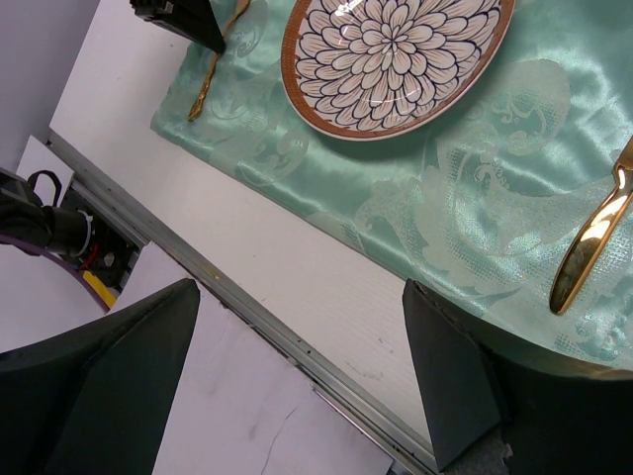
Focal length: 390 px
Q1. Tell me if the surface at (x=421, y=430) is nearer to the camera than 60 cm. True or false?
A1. True.

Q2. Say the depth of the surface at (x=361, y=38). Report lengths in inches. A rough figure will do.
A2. 14 in.

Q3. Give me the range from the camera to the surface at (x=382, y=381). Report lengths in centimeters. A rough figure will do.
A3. 32 cm.

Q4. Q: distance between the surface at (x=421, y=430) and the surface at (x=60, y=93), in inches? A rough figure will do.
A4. 32 in.

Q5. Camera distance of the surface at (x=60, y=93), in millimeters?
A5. 714 mm.

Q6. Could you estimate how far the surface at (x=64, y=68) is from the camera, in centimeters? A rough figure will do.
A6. 70 cm.

